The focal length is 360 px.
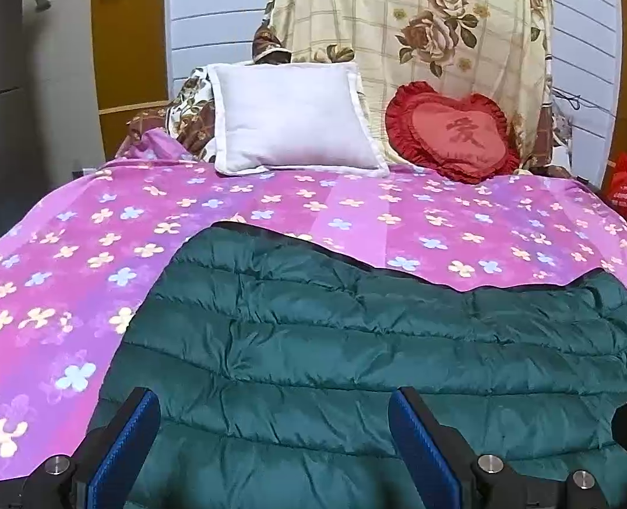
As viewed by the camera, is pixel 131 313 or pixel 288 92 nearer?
pixel 131 313

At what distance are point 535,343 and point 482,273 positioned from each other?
26.9 centimetres

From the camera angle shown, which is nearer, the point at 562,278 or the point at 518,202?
the point at 562,278

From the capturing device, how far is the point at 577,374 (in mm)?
187

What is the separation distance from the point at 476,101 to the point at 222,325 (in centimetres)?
118.7

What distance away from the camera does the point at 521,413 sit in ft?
0.514

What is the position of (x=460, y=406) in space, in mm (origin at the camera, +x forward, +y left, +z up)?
(163, -78, -76)

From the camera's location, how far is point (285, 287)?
24.3 centimetres

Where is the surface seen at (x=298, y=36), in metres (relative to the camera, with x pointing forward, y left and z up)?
(0.914, 0.027, 0.644)

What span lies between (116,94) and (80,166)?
42.4 cm

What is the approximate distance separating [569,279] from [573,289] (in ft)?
0.778

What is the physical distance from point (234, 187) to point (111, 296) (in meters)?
0.386

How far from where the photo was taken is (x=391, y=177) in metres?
0.893

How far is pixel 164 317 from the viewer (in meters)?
0.214

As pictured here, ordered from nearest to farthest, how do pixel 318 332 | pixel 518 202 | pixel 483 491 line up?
pixel 483 491 < pixel 318 332 < pixel 518 202

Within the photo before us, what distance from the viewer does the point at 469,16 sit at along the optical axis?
0.867 m

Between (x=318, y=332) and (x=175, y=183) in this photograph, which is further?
(x=175, y=183)

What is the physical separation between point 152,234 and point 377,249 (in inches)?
13.23

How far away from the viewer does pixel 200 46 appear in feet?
3.647

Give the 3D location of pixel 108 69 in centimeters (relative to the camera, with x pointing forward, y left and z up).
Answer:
(112.1, 77.9, 77.2)

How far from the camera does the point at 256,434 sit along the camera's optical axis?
0.505ft

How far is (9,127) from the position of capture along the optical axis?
890mm

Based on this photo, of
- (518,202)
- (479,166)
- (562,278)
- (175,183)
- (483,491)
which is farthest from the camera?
(479,166)
